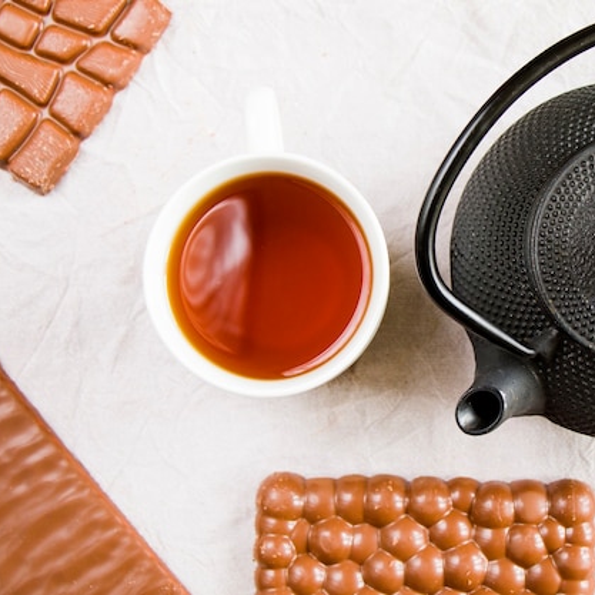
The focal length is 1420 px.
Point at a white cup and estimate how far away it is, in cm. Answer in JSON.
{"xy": [197, 194], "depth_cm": 51.4}
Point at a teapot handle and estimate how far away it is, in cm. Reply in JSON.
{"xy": [507, 100], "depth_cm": 44.2}
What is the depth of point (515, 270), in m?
0.475
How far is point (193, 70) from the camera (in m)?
0.582
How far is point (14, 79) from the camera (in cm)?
57.8
